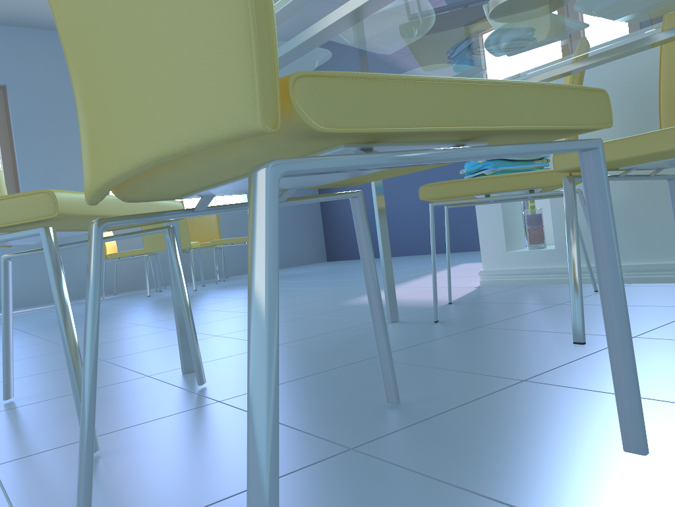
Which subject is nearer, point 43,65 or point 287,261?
point 43,65

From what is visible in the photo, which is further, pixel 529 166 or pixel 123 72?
pixel 529 166

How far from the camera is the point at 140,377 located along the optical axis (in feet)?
4.44

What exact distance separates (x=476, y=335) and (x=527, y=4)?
2.42 ft

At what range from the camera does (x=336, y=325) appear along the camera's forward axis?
178cm

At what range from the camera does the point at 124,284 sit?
18.7 ft

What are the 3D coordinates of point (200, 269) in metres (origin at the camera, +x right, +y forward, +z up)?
(-1.15, 4.93, -0.13)

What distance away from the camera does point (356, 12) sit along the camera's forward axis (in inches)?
28.6

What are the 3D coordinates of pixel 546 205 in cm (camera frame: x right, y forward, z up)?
(91, 254, 21)

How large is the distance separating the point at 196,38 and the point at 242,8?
0.15 feet

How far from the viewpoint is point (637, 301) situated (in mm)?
1559

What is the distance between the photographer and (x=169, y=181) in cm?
52

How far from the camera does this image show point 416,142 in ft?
1.58

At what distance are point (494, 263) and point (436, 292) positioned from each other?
84 cm

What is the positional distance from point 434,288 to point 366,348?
33cm

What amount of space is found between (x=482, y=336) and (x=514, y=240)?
110cm

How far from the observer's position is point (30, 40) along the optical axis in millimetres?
5314

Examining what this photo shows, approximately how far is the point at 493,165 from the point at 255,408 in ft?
4.55

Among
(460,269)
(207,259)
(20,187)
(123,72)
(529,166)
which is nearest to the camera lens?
(123,72)

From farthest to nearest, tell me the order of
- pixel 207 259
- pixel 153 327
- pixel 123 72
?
pixel 207 259 → pixel 153 327 → pixel 123 72

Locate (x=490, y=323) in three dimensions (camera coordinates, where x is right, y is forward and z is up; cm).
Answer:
(39, 150, -18)

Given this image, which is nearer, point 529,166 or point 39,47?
point 529,166

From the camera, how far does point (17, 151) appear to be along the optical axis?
5.20 m
